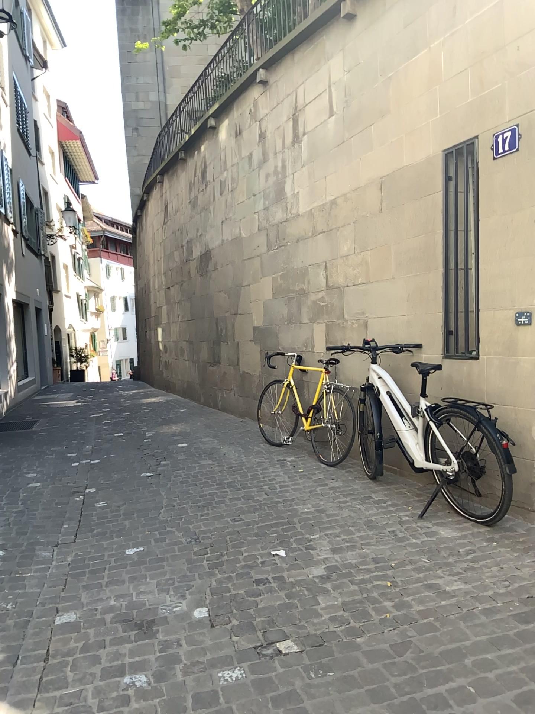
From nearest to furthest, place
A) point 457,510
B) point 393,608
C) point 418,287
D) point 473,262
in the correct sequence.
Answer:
1. point 393,608
2. point 457,510
3. point 473,262
4. point 418,287

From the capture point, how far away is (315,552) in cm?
328

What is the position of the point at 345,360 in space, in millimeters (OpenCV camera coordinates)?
(639, 41, 4945)

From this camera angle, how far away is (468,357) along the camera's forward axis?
3.94 m

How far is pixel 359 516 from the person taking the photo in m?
3.79

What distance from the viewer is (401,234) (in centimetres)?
455

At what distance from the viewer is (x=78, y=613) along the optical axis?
2789 mm

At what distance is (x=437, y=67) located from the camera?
411cm

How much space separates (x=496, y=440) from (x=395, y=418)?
2.86 feet

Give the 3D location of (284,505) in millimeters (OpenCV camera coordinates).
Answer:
(109, 1043, 4148)

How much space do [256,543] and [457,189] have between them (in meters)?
2.67

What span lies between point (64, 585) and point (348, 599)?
1.49 m

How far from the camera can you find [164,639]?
8.22 ft

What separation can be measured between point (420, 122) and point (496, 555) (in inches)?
116

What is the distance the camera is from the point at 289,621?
8.37 ft

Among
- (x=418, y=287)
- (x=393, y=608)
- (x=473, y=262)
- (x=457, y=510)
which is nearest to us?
(x=393, y=608)

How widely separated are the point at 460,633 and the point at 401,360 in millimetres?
2466

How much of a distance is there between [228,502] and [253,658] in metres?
2.02

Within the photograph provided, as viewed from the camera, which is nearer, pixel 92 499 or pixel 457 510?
pixel 457 510

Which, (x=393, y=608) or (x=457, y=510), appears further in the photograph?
(x=457, y=510)

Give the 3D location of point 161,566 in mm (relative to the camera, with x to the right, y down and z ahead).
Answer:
(-585, 1154, 3256)

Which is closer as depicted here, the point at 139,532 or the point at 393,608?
the point at 393,608

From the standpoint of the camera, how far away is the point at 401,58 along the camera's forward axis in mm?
4516
